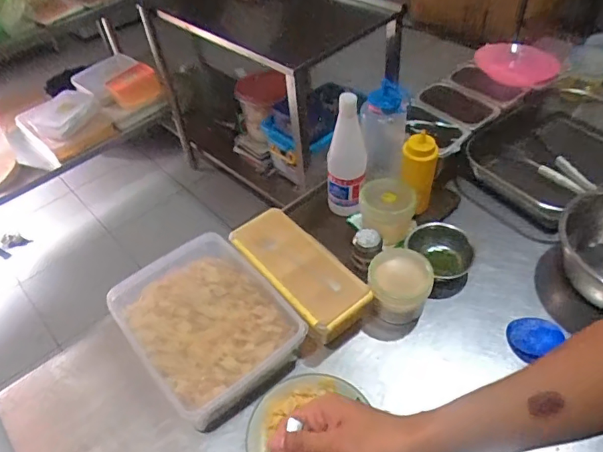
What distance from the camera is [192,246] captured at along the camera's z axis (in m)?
0.842

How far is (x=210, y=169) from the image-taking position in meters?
2.055

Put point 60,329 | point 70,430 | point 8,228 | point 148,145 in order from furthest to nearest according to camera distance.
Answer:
point 148,145, point 8,228, point 60,329, point 70,430

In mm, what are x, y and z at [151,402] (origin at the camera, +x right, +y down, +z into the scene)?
(-228, 269, 732)

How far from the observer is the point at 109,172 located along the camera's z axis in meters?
2.119

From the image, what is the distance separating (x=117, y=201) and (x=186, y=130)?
431 millimetres

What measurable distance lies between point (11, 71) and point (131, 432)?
193.7 centimetres

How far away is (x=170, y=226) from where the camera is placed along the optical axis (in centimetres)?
203.5

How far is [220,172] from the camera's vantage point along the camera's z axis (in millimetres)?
2071

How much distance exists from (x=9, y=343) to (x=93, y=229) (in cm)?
53.3

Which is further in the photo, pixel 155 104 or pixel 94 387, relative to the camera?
pixel 155 104

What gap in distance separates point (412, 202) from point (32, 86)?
78.81 inches

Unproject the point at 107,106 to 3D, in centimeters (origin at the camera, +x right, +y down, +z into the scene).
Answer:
(-74.2, -45.8, 183.4)

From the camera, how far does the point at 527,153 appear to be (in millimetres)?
989

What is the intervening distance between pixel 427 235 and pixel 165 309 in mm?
474

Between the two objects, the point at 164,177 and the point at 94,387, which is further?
the point at 164,177

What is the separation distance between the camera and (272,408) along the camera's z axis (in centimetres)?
66.1

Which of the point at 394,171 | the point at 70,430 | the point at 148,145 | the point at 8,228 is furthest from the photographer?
the point at 148,145

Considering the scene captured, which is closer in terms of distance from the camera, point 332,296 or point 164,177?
point 332,296

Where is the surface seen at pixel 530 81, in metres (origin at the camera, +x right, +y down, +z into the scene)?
(0.504, -0.318, 1.058)

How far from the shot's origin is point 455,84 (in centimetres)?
102.3

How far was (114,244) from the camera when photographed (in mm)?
1986

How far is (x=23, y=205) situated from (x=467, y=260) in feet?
6.166
